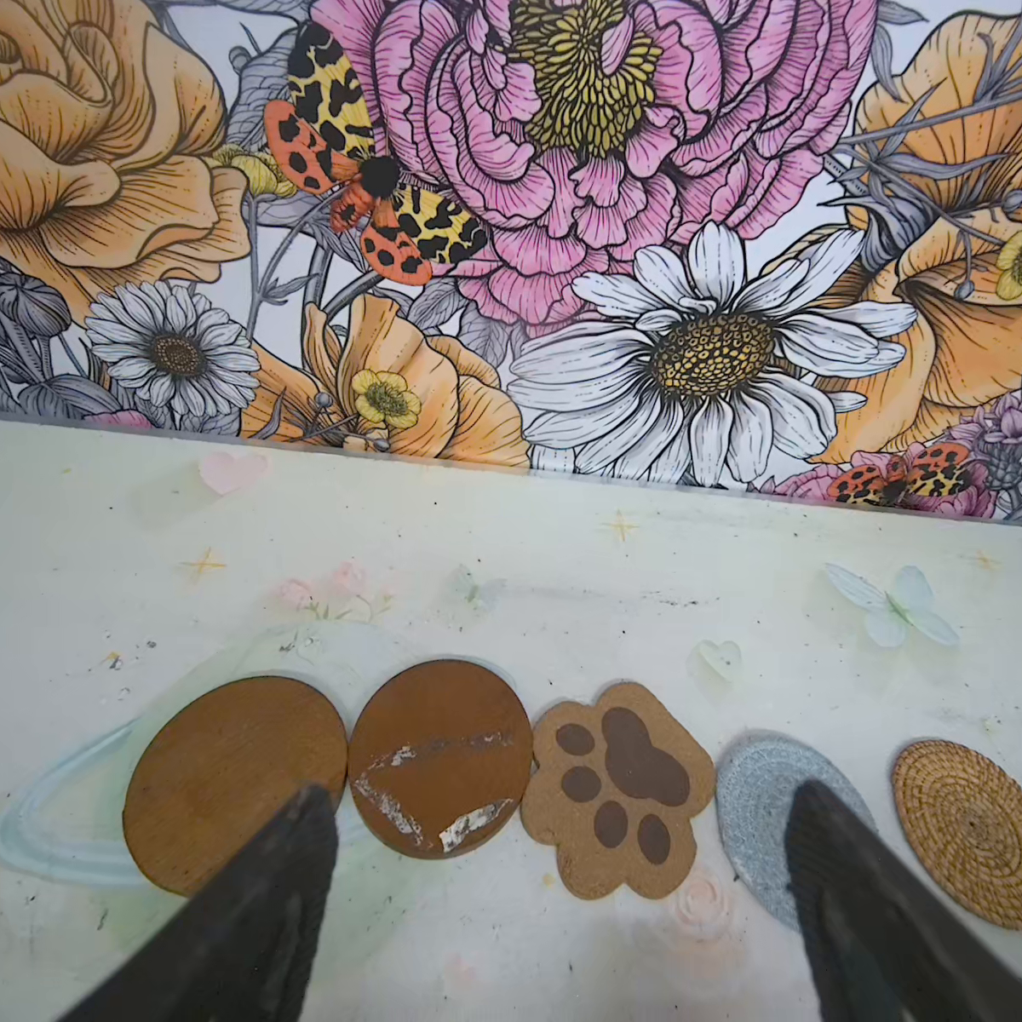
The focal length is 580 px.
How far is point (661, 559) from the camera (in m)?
0.499
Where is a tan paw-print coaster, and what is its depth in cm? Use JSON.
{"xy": [622, 785], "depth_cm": 35.5}
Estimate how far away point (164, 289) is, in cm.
44.3
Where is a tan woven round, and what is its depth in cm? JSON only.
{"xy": [973, 828], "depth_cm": 37.9}
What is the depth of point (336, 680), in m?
0.375
